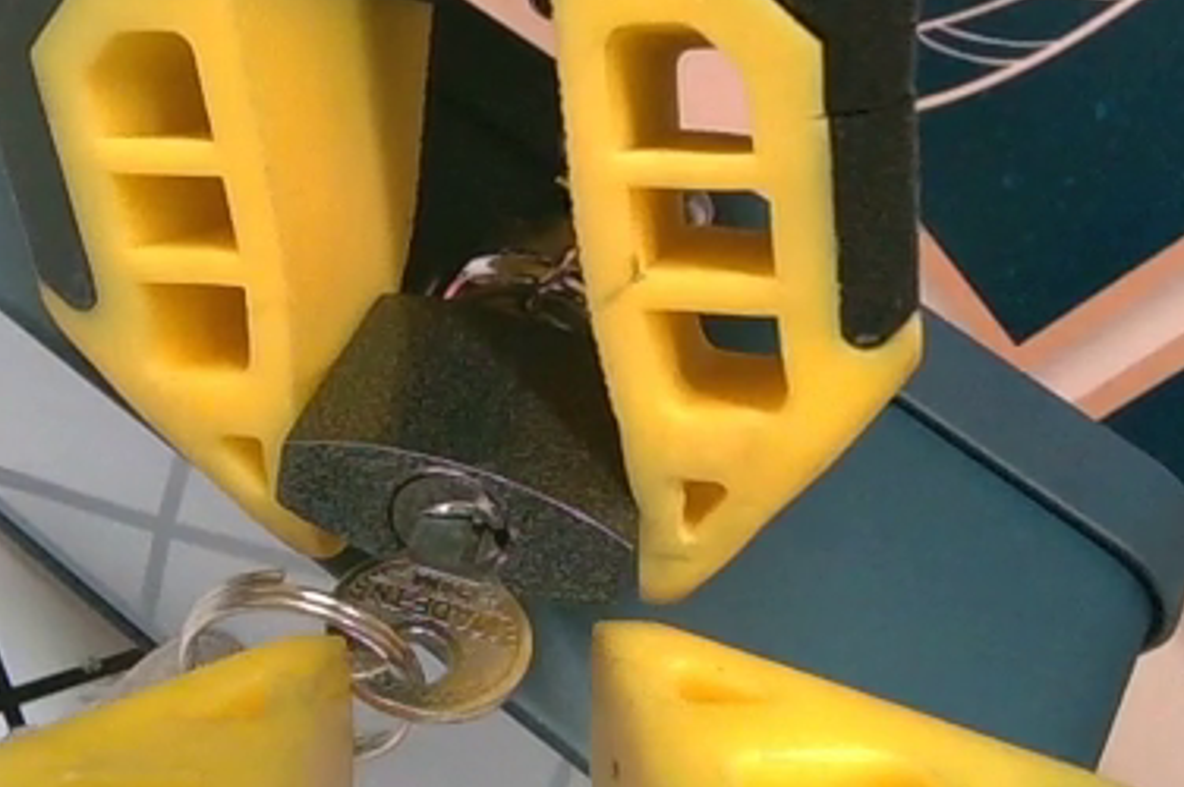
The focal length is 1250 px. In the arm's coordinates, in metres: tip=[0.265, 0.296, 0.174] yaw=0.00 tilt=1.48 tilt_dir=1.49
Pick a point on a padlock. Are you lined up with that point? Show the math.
Padlock: pixel (448, 426)
Where the gripper would land if it went straight down: below the picture
Gap right in the picture ≈ -0.006 m
Gap up in the picture ≈ 0.022 m
Picture right, in the arm's axes = (cos(yaw), sin(yaw)) = (cos(0.00), sin(0.00)) = (1.000, 0.000)
Picture up, in the arm's axes = (-sin(yaw), cos(yaw)) = (0.000, 1.000)
Move = gap right · picture right + gap up · picture up = -0.006 · (1.000, 0.000) + 0.022 · (0.000, 1.000) = (-0.006, 0.022) m
Target = tip + move = (0.265, 0.296) + (-0.006, 0.022) = (0.259, 0.318) m
Distance to move = √((-0.006)² + 0.022²) = 0.023 m
Lined up (within 0.02 m)? 0.023 ≥ 0.02, so no
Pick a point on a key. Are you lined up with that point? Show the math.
Key: pixel (461, 653)
Where the gripper would land if it went straight down: below the picture
Gap right in the picture ≈ 0.008 m
Gap up in the picture ≈ 0.013 m
Picture right, in the arm's axes = (cos(yaw), sin(yaw)) = (cos(0.00), sin(0.00)) = (1.000, 0.000)
Picture up, in the arm's axes = (-sin(yaw), cos(yaw)) = (0.000, 1.000)
Move = gap right · picture right + gap up · picture up = 0.008 · (1.000, 0.000) + 0.013 · (0.000, 1.000) = (0.008, 0.013) m
Target = tip + move = (0.265, 0.296) + (0.008, 0.013) = (0.273, 0.309) m
Distance to move = √(0.008² + 0.013²) = 0.015 m
Lined up (within 0.02 m)? 0.015 < 0.02, so yes
